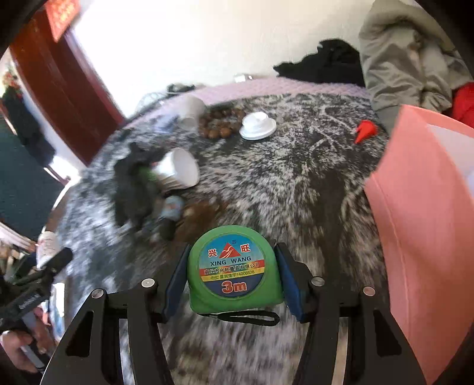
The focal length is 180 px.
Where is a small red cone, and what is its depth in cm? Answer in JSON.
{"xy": [367, 128], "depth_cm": 21.6}
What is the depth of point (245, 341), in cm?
13.2
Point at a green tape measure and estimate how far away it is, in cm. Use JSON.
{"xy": [233, 269], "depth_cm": 9.3}
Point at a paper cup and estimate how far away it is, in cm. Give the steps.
Position in the image: (178, 170)
Endpoints: (165, 154), (189, 187)
Size in pixels = √((189 - 165)² + (187 - 154)²) = 41 px
True size ≈ 5.5 cm
Depth = focal length × true size / size in pixels = 180 × 5.5 / 41 = 24.1 cm
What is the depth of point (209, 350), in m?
0.133
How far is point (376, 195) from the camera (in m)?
0.157
